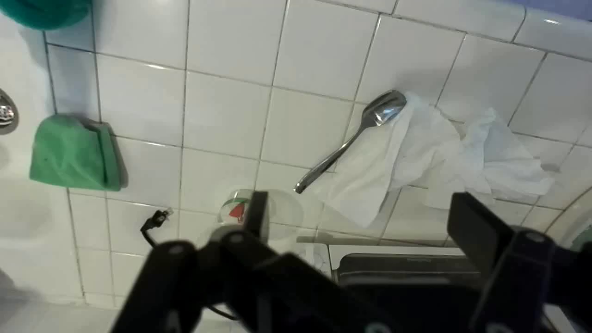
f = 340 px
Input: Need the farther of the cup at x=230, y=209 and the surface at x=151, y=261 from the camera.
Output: The cup at x=230, y=209.
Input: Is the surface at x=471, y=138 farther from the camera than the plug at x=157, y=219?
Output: Nope.
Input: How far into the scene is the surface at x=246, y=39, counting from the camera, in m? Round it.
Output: 0.41 metres.
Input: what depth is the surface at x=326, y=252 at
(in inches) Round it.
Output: 21 inches.
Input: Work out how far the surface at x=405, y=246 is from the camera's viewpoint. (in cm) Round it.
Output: 57 centimetres.
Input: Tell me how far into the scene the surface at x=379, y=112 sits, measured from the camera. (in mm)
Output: 437 millimetres.
